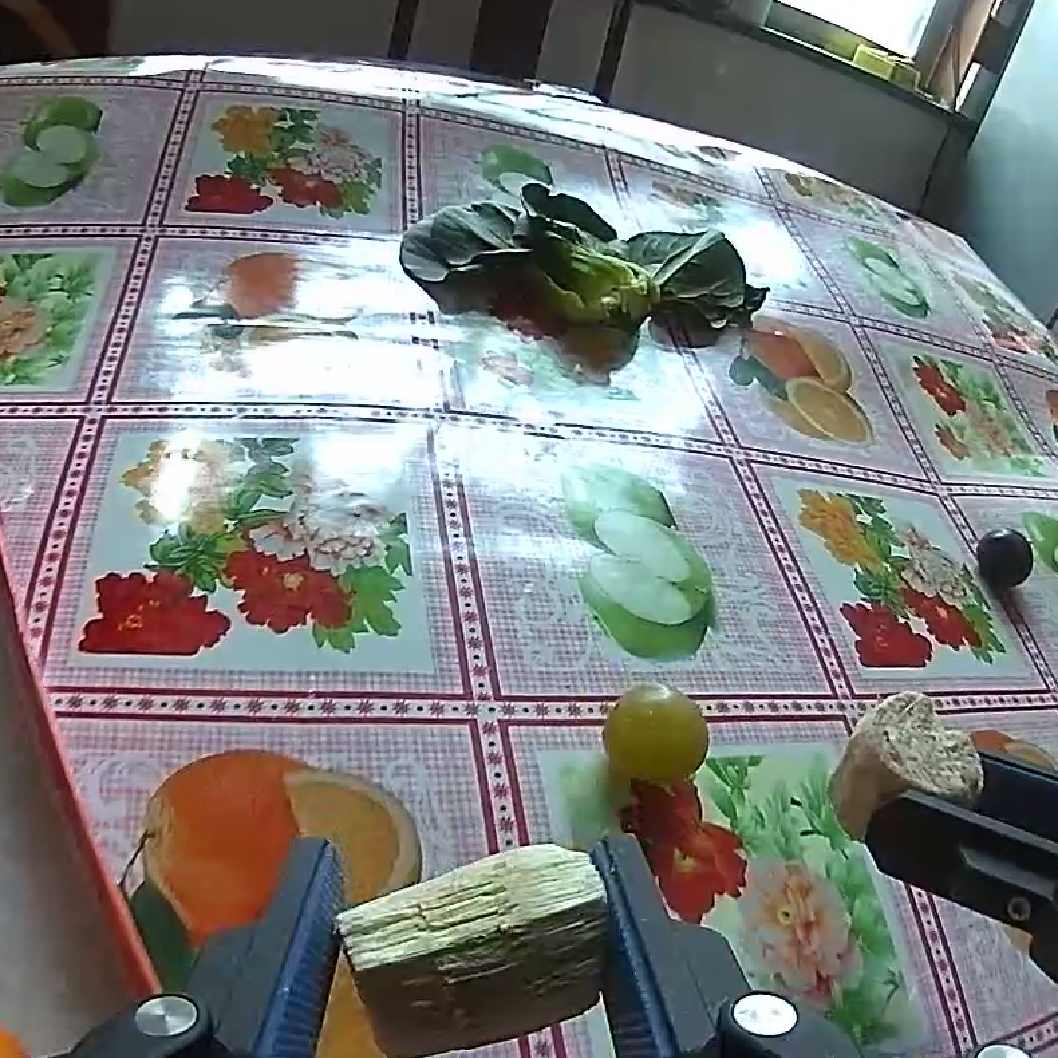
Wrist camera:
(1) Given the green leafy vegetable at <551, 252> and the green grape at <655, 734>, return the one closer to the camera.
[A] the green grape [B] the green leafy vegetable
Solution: A
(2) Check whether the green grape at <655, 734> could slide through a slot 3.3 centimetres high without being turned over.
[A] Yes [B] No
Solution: A
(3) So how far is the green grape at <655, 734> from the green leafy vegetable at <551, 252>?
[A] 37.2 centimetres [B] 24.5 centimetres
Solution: B
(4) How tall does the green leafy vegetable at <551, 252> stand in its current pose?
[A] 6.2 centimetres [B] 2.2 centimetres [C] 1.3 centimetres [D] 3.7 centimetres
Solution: D
